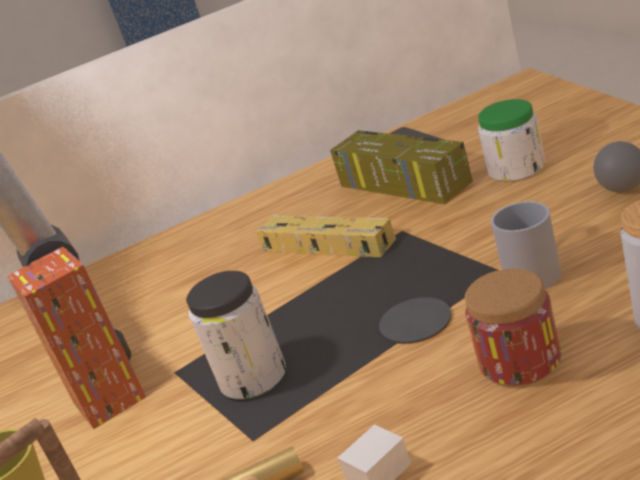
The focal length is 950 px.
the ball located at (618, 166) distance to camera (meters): 1.2
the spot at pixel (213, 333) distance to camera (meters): 1.0
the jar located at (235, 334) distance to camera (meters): 1.0
